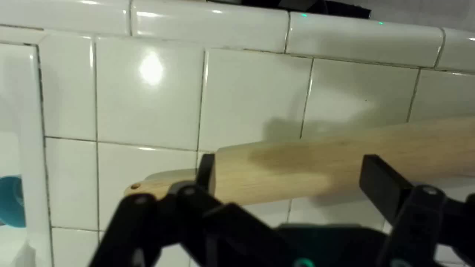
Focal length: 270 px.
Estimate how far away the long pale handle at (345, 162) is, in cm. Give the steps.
Physical size ≈ 5.1 cm
Edge pixels: (342, 135), (349, 189)
Apparent size = √((349 − 342)² + (189 − 135)²) = 54 px
Depth = focal length × physical size ÷ apparent size = 270 × 5.1 ÷ 54 = 25.5 cm
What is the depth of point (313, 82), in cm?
28.6
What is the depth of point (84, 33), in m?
0.276
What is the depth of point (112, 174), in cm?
31.2
